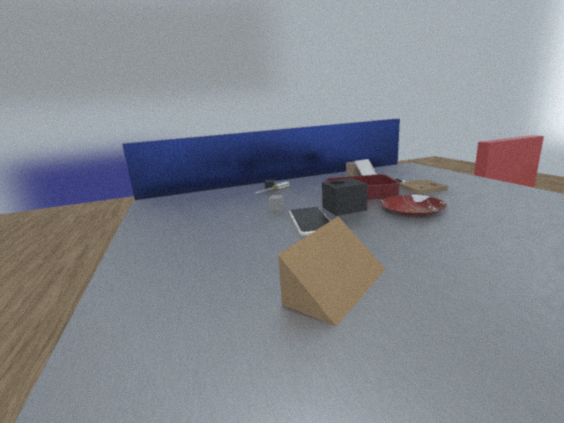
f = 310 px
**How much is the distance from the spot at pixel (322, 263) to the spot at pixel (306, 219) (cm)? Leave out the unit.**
26

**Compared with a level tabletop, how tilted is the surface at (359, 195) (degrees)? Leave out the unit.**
90

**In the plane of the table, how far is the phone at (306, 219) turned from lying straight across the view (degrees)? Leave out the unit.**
82

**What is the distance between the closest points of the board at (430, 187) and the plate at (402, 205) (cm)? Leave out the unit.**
5

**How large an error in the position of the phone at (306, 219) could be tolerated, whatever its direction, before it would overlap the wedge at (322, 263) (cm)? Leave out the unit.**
10

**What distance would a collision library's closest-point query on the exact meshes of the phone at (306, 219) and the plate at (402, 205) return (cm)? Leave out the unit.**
13

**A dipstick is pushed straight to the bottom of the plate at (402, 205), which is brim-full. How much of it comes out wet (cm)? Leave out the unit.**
1

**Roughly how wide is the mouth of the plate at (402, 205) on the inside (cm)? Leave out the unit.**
13

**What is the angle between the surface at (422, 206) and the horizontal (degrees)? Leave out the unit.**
1

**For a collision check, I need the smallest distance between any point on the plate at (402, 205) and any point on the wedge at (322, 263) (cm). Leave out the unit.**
22

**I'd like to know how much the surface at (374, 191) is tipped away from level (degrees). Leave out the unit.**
90

